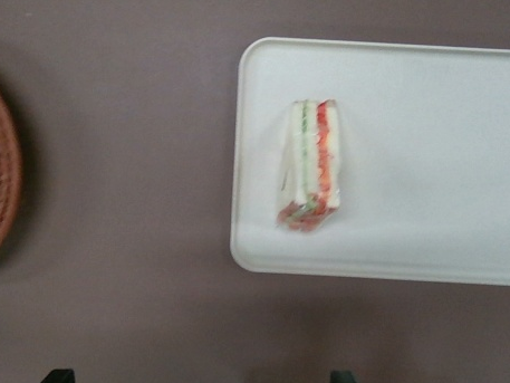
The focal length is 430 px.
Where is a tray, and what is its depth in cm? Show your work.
Pixel: (438, 154)
Opposite edges: (401, 279), (413, 46)
Span in pixels = √((413 - 401)² + (279 - 46)²) = 233 px
Real span ≈ 26.9 cm
Depth = focal length × real span / span in pixels = 430 × 26.9 / 233 = 49.6 cm
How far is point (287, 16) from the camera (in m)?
0.47
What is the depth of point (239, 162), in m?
0.51
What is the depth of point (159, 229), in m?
0.53
